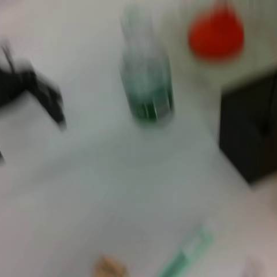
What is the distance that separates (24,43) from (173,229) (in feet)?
1.762

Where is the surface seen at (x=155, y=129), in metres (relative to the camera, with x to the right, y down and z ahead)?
(0.026, -0.013, 0.508)

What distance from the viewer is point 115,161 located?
47.9cm

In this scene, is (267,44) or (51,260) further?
(267,44)

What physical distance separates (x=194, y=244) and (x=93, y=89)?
322 mm

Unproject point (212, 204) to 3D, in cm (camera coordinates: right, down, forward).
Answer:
(8.7, 7.8, 41.4)

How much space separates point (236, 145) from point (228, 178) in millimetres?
50

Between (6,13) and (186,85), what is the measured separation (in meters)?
0.504

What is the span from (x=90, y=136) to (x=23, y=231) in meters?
0.161

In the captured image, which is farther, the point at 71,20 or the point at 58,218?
the point at 71,20

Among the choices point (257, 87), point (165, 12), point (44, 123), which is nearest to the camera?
point (257, 87)

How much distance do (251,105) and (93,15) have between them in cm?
48.6

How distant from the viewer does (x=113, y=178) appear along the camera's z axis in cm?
46.2

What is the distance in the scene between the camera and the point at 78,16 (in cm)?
76.7

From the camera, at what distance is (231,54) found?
0.570 metres

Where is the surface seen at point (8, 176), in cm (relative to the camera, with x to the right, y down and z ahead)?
(-18.2, 5.4, 49.3)

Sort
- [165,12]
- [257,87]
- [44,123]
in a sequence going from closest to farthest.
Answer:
[257,87], [44,123], [165,12]

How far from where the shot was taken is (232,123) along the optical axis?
39.1 centimetres

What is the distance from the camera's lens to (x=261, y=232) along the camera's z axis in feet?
1.258

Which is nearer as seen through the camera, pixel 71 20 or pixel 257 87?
pixel 257 87

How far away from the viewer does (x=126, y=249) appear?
395 millimetres

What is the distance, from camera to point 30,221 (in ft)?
1.444

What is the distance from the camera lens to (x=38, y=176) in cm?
48.5
